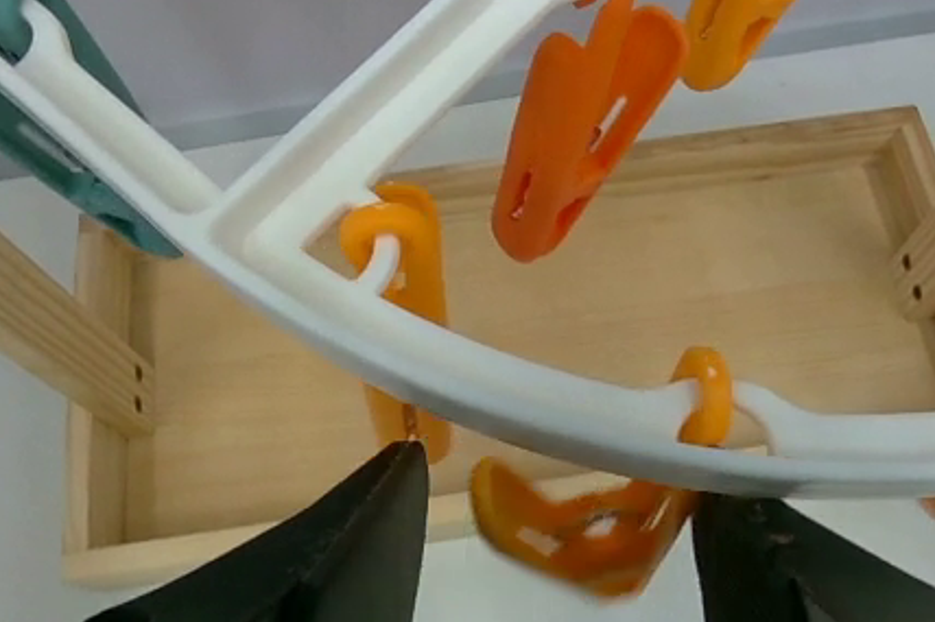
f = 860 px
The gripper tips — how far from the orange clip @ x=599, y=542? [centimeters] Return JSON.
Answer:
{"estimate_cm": 1.9}
